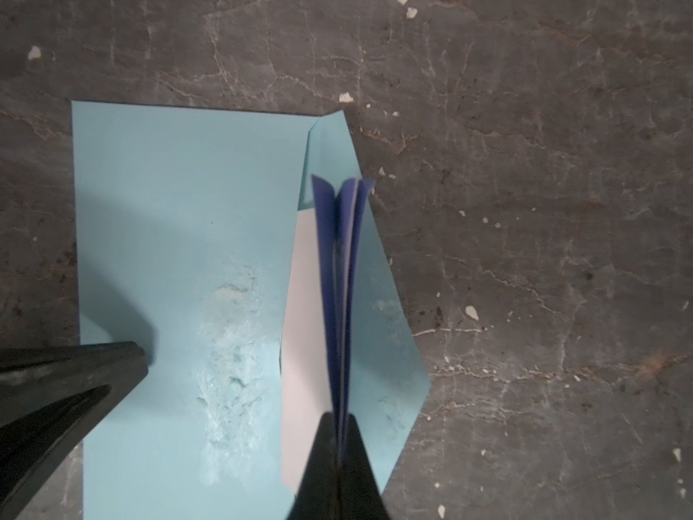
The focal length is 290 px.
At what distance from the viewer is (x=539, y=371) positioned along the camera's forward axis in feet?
0.547

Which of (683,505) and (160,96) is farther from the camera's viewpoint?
(683,505)

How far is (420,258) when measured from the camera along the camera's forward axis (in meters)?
0.153

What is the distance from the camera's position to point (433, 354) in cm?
15.7

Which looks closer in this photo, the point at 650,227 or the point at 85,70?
the point at 85,70

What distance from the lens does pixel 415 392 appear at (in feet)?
0.512

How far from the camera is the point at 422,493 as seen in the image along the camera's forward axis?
16.1 centimetres

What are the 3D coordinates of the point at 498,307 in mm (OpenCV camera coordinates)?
(83, 24, 161)

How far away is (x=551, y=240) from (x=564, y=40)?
100mm

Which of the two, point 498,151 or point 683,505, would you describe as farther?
point 683,505

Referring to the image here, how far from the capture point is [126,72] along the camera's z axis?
13.0 cm

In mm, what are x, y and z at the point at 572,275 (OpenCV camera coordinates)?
(127, 8, 166)

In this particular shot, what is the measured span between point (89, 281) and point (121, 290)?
1.5 cm

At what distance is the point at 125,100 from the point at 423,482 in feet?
0.767

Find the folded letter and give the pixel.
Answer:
[341,270]

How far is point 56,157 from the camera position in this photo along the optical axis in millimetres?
128

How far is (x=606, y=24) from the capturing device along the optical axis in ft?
0.526

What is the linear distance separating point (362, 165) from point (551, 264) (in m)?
0.117
